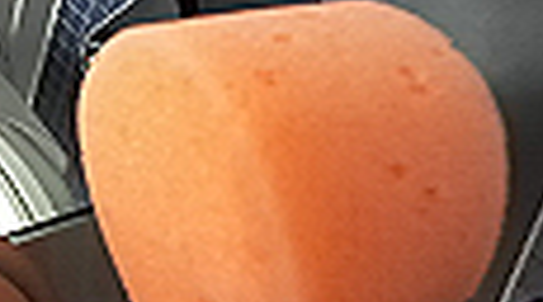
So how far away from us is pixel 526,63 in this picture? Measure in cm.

38.2

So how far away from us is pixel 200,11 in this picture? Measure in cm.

57.7

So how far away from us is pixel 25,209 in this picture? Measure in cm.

66.2

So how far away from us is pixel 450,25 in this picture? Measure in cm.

41.1

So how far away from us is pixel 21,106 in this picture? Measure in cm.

96.7

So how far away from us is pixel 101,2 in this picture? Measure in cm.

95.5

